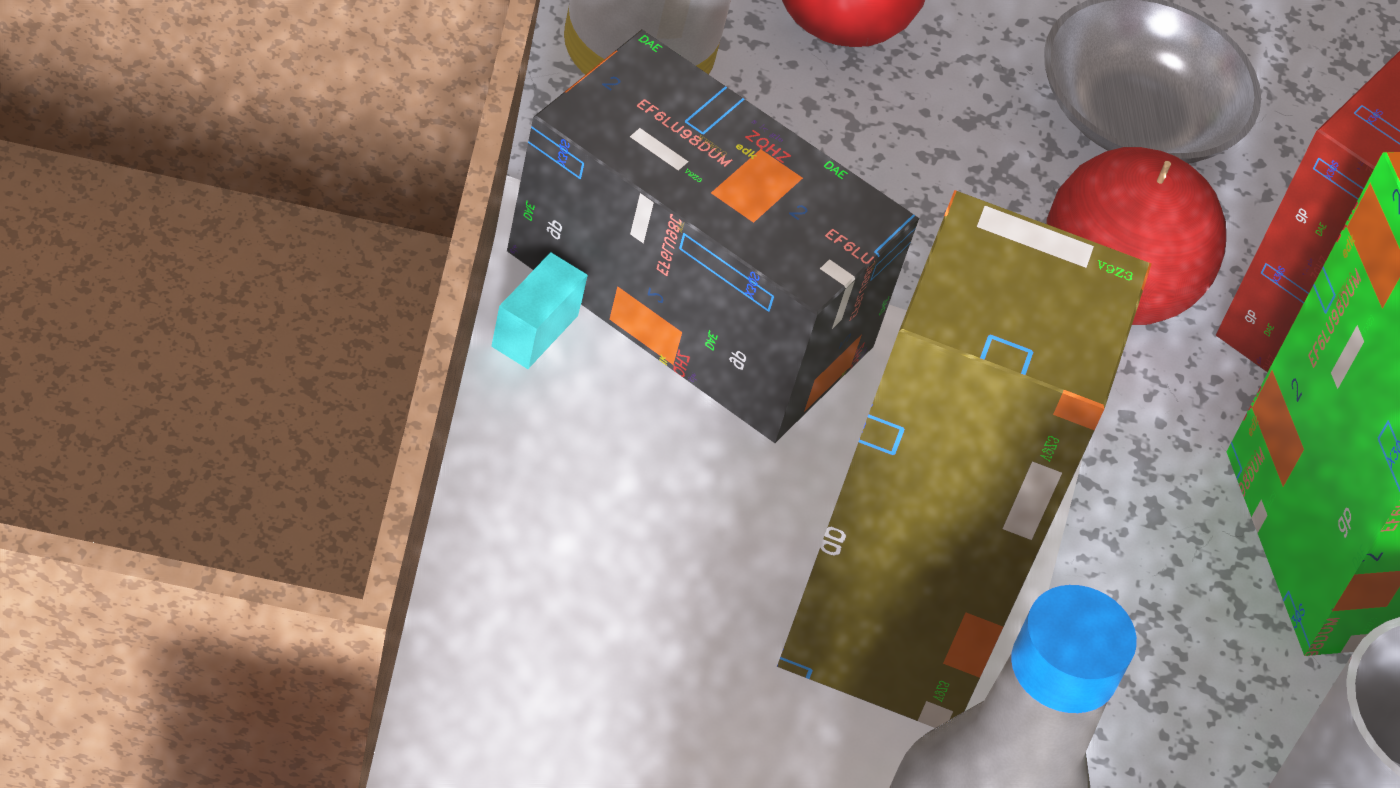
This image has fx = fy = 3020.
The block at pixel column 539, row 310 or the bowl at pixel column 1151, row 78, which one's closer? Tell me briefly.
Answer:
the block
What distance separates the box at pixel column 710, row 232 from the camera? Tell me briefly.
Answer:
It's about 1077 millimeters away.
Let me check the distance from the bowl at pixel column 1151, row 78 to the block at pixel column 539, row 310. Tell me briefly.
Answer:
roughly 318 millimeters
Can you estimate how far the spot at pixel column 75, row 55 is from the box at pixel column 710, row 232? Tell me briefly.
Answer:
About 242 millimeters.
